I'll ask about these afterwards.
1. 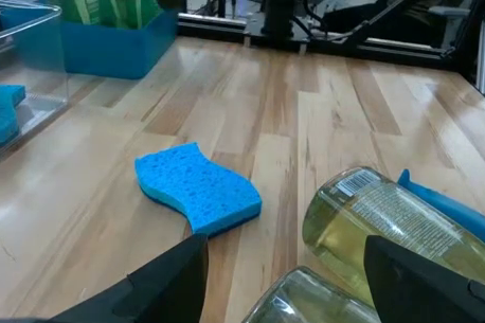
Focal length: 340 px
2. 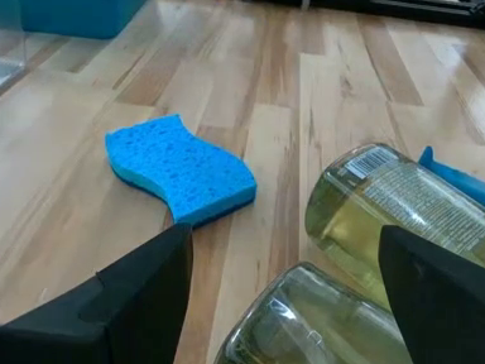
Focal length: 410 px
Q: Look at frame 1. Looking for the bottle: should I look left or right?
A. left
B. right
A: B
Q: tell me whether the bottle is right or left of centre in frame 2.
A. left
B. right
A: B
